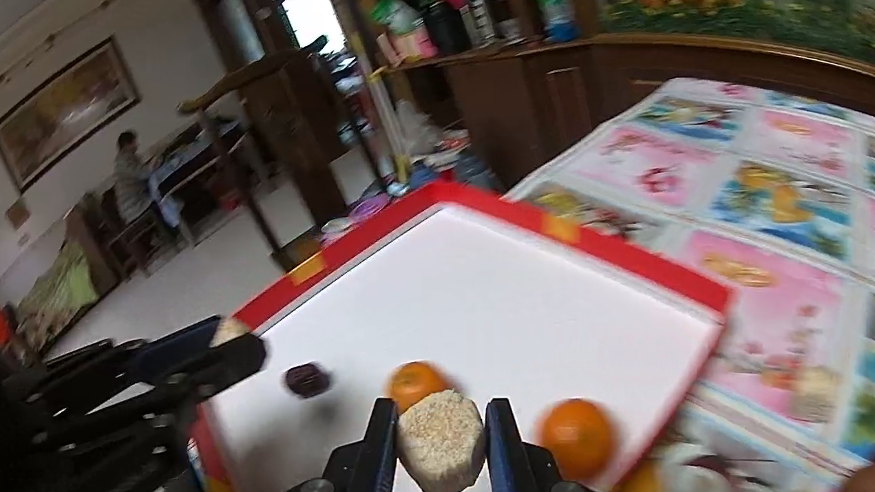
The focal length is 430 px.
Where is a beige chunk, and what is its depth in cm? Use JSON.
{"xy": [441, 446], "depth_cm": 10.2}
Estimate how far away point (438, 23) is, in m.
1.41
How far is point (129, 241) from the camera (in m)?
3.05
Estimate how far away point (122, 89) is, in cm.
324.7
